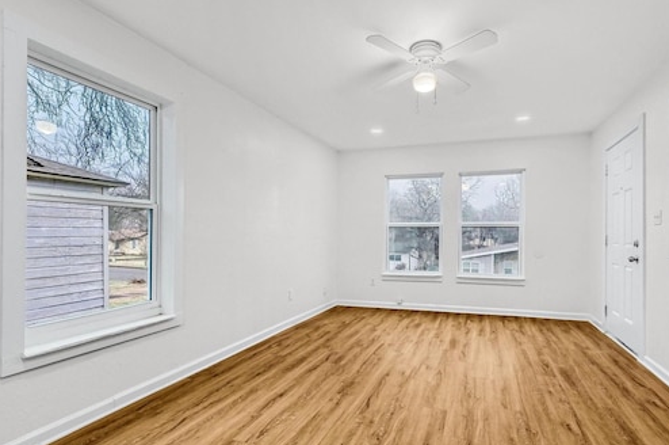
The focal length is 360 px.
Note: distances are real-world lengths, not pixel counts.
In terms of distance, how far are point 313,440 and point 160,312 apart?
1.66m

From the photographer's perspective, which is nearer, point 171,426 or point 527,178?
point 171,426

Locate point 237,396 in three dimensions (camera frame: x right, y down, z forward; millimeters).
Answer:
(-683, 1254, 2611)

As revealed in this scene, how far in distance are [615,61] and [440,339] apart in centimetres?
304

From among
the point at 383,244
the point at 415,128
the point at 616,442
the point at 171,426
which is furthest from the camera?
the point at 383,244

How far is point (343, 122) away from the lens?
464 centimetres

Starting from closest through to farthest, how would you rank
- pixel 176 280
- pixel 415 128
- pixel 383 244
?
pixel 176 280 < pixel 415 128 < pixel 383 244

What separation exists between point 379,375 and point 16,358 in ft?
7.57

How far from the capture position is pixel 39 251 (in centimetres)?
225

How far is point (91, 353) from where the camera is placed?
2358 millimetres

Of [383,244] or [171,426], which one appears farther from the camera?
[383,244]

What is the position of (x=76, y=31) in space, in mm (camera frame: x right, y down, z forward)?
(-1529, -1130, 2368)

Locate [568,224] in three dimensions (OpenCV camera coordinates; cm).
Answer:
(329, 3, 485)

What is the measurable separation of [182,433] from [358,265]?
13.3ft

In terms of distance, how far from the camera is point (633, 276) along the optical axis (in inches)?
131

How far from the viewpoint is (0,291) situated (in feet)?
6.40

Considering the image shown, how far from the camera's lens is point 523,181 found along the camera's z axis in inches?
202

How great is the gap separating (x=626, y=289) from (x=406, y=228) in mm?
3025

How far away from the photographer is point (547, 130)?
474cm

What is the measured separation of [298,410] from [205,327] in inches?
50.8

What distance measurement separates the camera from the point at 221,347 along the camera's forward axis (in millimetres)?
3417

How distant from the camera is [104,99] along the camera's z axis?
2665mm

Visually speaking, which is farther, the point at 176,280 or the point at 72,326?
the point at 176,280
